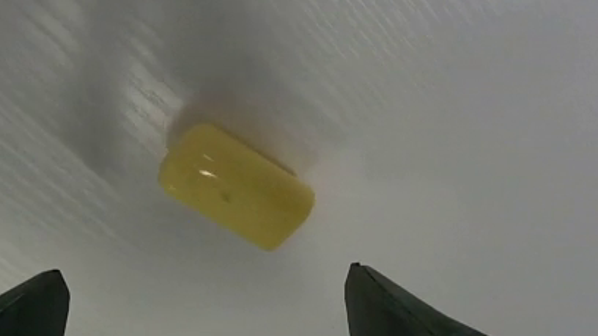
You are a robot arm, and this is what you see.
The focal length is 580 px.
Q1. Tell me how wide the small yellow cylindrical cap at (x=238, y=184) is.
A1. approximately 2.2cm

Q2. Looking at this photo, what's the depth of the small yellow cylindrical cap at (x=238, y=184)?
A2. approximately 15.4cm

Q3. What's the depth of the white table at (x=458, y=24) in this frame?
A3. approximately 14.3cm

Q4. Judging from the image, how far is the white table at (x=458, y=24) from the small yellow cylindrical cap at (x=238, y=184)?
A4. approximately 6.8cm

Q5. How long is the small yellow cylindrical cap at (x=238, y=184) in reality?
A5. approximately 4.1cm

